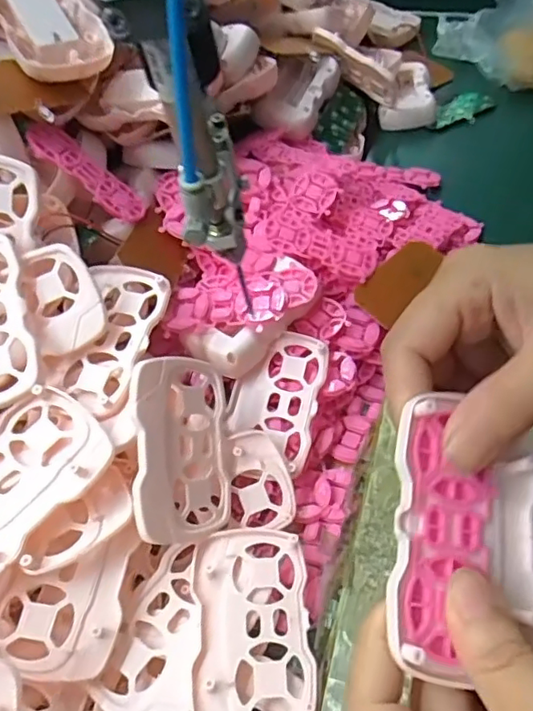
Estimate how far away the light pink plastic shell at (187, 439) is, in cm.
29.2
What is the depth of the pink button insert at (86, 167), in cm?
35.1
